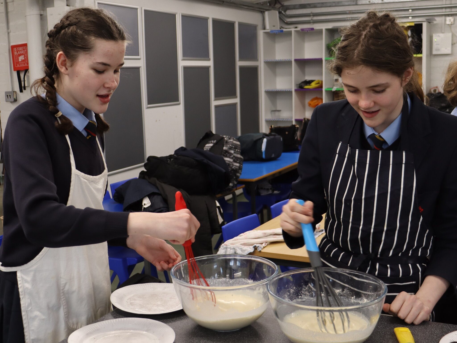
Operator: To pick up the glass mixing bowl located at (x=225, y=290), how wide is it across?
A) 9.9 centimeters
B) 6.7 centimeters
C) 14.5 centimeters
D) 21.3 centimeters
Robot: D) 21.3 centimeters
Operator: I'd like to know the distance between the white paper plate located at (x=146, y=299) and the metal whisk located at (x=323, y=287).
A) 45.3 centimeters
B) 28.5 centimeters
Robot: A) 45.3 centimeters
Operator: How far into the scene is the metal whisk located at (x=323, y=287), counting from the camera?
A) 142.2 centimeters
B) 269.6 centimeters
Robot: A) 142.2 centimeters
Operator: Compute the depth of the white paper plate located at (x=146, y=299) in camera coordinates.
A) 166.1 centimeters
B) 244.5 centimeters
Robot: A) 166.1 centimeters
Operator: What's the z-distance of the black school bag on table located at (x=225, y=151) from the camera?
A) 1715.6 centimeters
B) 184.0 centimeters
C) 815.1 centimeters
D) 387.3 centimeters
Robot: D) 387.3 centimeters
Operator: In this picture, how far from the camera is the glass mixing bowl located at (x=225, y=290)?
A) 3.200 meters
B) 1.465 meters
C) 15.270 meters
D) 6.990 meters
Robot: B) 1.465 meters
